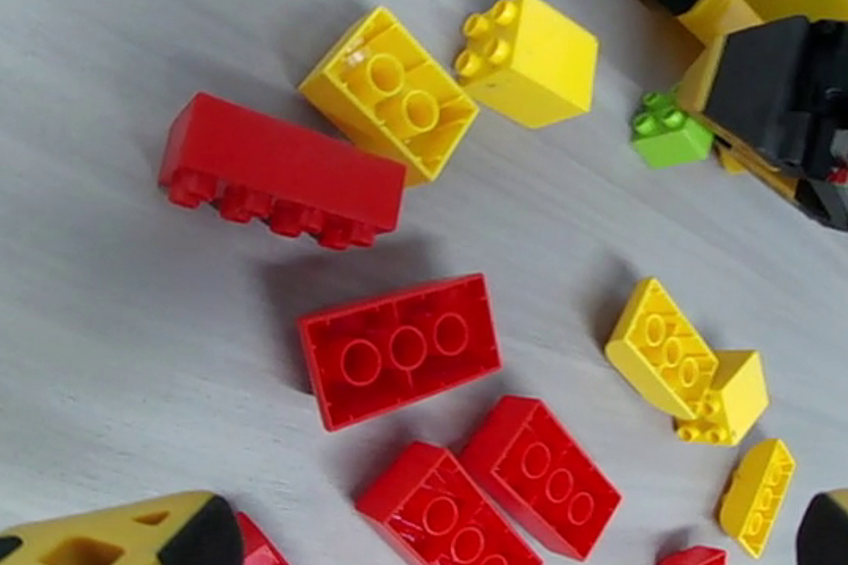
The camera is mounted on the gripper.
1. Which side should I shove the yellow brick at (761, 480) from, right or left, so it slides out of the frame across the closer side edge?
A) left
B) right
A) left
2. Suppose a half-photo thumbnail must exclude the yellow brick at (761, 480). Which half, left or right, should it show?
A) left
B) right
A) left
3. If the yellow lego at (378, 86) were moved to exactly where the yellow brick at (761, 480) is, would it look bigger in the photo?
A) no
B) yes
A) no
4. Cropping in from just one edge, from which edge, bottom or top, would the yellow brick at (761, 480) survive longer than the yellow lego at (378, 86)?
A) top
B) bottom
A) top
